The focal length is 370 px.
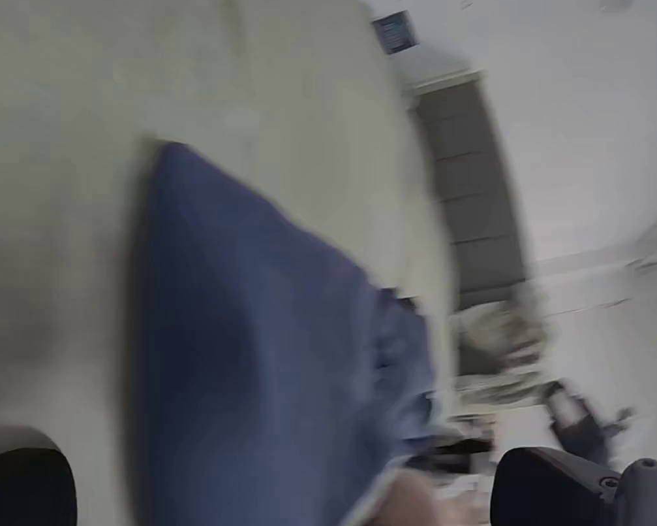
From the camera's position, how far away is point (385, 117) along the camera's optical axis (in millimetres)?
694

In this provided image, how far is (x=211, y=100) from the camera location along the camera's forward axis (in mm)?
169

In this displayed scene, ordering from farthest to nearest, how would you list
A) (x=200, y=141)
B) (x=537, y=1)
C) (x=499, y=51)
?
(x=499, y=51) > (x=537, y=1) > (x=200, y=141)

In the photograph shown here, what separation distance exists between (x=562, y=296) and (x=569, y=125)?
205.5 cm

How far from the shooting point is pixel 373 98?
24.21 inches

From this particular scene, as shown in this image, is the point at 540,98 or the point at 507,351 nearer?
the point at 507,351

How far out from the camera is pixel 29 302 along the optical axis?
78 millimetres

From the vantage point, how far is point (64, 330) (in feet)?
0.287

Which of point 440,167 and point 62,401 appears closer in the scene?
point 62,401

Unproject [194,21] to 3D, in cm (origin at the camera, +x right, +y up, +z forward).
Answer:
(-6.7, 12.8, 16.0)

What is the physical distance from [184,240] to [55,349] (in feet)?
0.191

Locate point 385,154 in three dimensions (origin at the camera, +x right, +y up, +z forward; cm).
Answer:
(10.0, 18.4, 61.6)

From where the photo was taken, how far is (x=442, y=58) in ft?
4.198

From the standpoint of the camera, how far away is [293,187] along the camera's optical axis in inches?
9.90

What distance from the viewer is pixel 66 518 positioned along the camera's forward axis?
0.055m

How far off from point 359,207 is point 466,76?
1242mm

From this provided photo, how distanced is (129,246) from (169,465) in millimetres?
77

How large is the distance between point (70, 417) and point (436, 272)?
0.999m

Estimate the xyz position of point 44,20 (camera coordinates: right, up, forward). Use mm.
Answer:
(-91, 83, 81)

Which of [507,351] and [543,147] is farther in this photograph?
[543,147]

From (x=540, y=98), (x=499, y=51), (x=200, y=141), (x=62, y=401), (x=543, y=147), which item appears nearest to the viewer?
(x=62, y=401)

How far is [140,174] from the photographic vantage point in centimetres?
12.3

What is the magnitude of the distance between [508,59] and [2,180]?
1.667m
